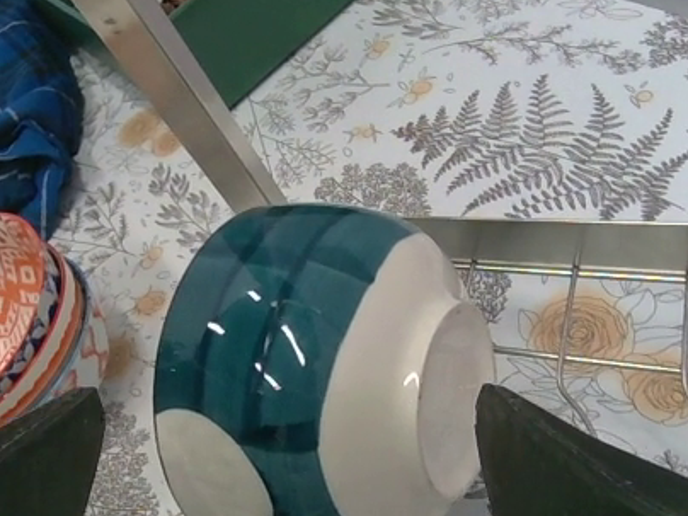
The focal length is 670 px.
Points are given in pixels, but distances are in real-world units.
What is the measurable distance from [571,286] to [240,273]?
0.575 feet

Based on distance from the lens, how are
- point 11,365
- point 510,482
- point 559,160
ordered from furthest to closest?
1. point 559,160
2. point 11,365
3. point 510,482

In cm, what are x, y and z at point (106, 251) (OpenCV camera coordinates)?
(-15.8, -0.5, 43.6)

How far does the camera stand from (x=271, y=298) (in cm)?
16.4

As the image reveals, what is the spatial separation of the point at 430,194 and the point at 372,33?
0.161 meters

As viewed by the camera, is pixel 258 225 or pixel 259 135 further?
pixel 259 135

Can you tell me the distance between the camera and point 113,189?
18.60 inches

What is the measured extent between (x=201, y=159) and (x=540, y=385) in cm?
16.6

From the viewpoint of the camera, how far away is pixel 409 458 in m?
0.163

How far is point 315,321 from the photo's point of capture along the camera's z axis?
0.161m

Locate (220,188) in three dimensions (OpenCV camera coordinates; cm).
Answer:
(-4.5, -2.5, 24.6)

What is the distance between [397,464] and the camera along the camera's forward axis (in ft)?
0.533

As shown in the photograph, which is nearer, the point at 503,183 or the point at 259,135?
the point at 503,183

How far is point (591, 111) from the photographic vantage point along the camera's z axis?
1.192ft

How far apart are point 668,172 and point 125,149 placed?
0.361 metres

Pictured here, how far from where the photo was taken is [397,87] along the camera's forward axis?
16.87 inches

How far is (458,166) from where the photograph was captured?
37.2 cm

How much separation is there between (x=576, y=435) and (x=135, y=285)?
0.339 meters

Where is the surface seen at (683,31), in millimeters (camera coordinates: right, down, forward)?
(177, -118, 374)

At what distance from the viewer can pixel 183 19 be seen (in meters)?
0.410

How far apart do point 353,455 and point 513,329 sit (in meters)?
0.164

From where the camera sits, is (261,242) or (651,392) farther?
(651,392)

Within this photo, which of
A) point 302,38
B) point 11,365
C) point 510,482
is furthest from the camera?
point 302,38
